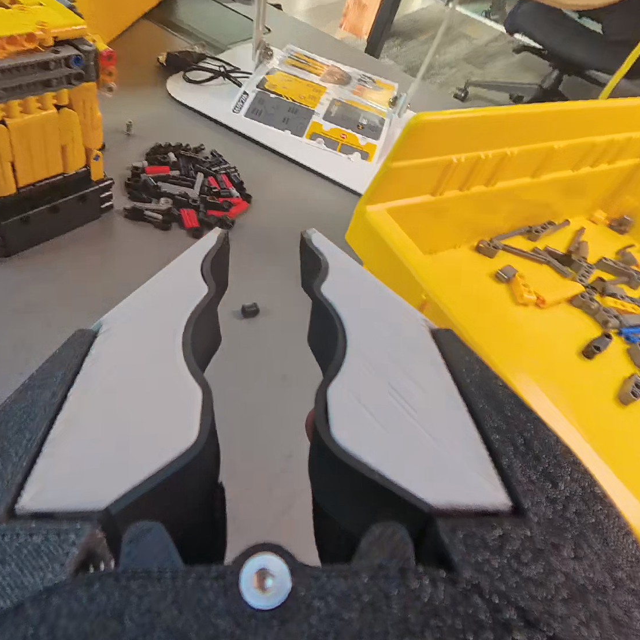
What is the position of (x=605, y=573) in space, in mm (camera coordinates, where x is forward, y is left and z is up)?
(64, -33, -30)

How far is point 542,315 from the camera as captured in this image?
315 millimetres

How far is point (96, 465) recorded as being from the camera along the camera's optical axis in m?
0.067

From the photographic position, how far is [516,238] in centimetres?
36.3

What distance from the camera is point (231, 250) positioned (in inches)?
10.88

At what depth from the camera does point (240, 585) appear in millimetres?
54

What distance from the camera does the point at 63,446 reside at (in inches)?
2.69

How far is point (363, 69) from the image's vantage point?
500 mm

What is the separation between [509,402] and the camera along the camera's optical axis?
8.4 cm

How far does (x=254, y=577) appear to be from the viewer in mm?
55

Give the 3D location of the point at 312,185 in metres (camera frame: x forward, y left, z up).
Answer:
(0.340, 0.009, 0.103)
